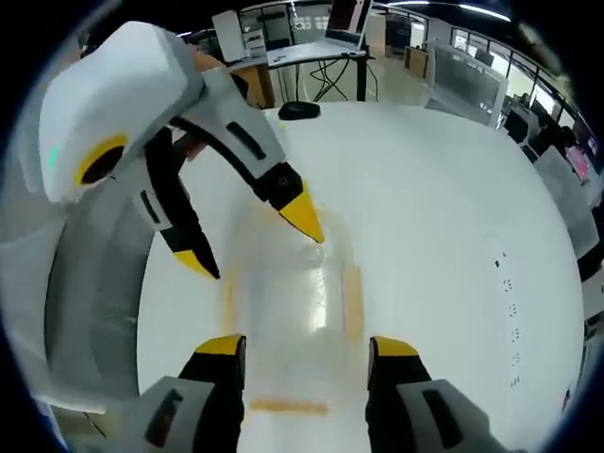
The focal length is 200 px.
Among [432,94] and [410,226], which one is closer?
[410,226]

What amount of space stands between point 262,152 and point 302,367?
20.7 cm

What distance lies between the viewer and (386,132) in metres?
0.358

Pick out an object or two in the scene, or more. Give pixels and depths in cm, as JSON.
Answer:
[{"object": "container", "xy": [288, 311], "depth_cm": 21.8}]

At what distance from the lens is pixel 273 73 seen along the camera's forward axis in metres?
1.277

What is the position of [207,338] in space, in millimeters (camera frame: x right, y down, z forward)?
(-121, 123, 210)

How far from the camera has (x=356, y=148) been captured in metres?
0.336

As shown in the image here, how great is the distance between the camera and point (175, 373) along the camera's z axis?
0.611ft

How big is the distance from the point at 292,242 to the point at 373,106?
0.454 meters

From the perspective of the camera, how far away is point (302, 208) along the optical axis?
0.395 ft

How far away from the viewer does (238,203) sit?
30.5cm

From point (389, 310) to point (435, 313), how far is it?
0.209 ft

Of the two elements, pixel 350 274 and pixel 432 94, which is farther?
pixel 432 94

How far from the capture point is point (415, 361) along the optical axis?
0.067m

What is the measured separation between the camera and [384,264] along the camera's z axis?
9.05 inches

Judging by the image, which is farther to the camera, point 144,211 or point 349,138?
point 349,138

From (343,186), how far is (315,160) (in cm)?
7.6

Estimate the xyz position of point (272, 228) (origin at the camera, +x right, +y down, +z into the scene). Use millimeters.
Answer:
(-42, -17, 273)
